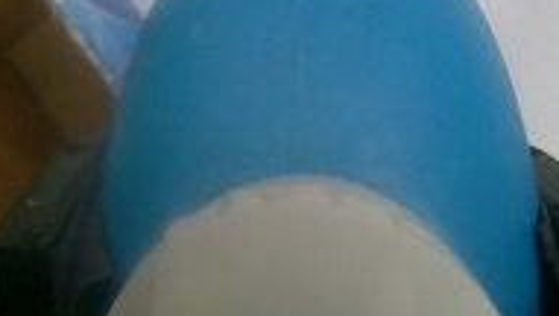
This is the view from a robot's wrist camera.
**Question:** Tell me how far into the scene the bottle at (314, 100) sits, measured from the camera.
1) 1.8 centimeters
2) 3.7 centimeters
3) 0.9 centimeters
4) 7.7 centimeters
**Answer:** 4

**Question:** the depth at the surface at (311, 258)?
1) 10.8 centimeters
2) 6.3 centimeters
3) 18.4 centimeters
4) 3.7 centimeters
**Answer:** 2

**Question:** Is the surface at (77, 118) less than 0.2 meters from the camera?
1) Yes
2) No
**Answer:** 2

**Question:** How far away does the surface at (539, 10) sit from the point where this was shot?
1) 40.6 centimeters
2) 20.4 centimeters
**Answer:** 1

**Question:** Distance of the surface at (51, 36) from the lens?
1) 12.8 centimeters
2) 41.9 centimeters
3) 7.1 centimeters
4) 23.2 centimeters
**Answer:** 2

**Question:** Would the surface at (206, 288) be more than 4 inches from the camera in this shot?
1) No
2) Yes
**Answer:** 1

